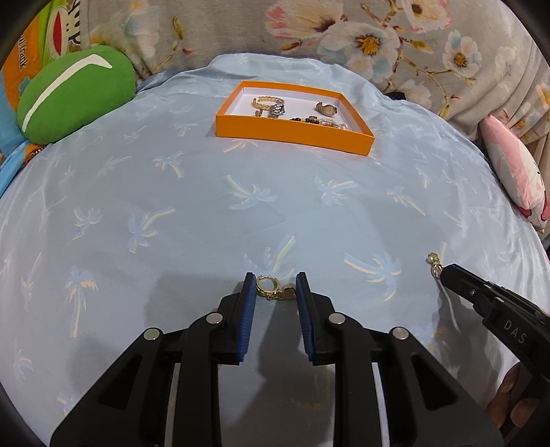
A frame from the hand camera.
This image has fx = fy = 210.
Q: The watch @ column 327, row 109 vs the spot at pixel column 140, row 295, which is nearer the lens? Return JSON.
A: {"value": "spot at pixel column 140, row 295"}
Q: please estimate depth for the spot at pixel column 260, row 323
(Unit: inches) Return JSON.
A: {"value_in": 4.4}
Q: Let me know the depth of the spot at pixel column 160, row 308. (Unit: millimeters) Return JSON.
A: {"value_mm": 108}
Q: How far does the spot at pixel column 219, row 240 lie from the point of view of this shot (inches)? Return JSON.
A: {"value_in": 5.8}
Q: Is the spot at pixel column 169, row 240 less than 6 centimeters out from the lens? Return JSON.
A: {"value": false}
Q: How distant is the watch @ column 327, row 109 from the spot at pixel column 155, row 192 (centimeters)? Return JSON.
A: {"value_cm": 30.7}
